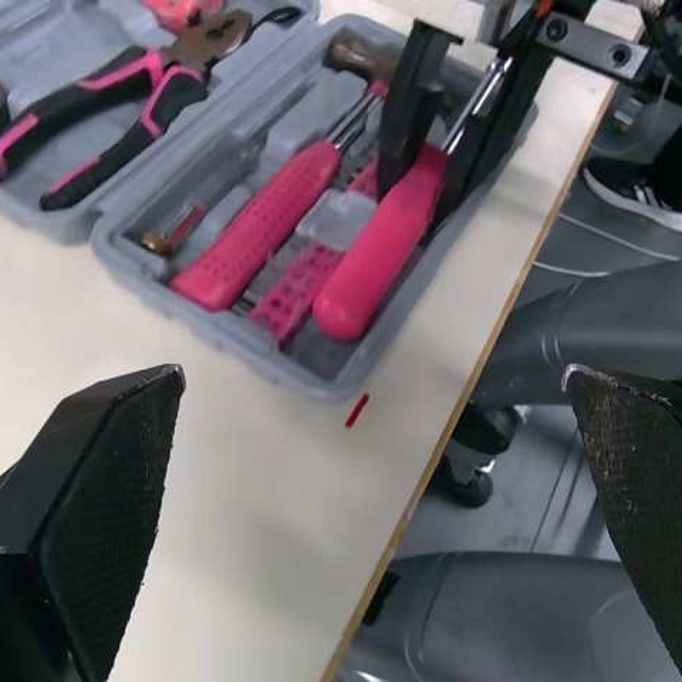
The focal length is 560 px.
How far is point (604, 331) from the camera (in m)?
0.412
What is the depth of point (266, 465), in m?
0.205
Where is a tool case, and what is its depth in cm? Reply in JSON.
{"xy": [276, 100], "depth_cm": 27.2}
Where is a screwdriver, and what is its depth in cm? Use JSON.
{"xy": [219, 276], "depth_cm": 21.7}
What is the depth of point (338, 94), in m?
0.279
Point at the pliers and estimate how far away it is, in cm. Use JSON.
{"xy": [172, 71], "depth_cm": 27.0}
